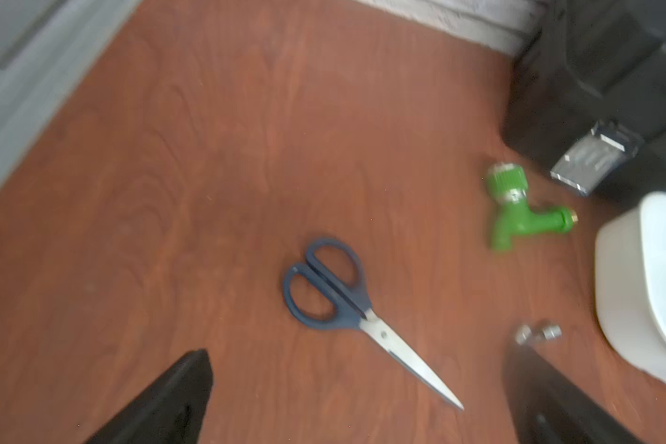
In the gripper's forward direction, the gap from the tips to the green tap fitting at pixel [518, 221] measures 20.0 centimetres.
Relative to the jaws, the side-to-side position of the green tap fitting at pixel [518, 221] is 15.7 centimetres to the right.
